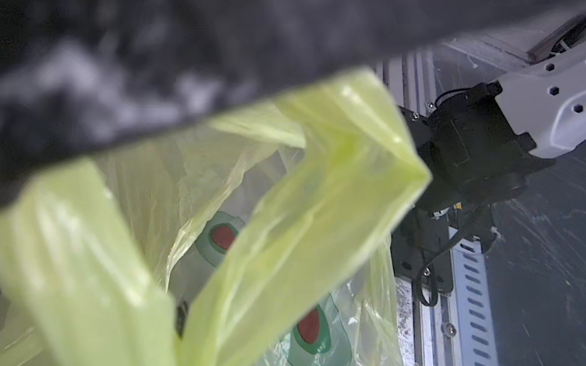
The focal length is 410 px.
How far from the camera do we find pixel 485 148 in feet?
1.280

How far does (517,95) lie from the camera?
0.378 meters

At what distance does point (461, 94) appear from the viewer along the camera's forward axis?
1.339 feet

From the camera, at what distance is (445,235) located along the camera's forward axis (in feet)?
1.664

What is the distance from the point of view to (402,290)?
0.466m

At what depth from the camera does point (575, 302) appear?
0.567 metres

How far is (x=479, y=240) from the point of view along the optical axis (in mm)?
541

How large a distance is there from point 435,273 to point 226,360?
439mm

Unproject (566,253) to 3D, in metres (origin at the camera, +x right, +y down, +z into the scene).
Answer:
(0.307, 0.067, 0.596)

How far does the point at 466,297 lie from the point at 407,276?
70 millimetres

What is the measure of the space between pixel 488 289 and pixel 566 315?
9.5 cm

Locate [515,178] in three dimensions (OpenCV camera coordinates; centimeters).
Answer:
(17.8, -0.9, 40.1)

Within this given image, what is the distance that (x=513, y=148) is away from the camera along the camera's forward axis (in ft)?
1.244

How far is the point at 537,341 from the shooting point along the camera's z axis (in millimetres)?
519

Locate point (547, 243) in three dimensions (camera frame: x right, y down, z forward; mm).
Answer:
(285, 57, 588)
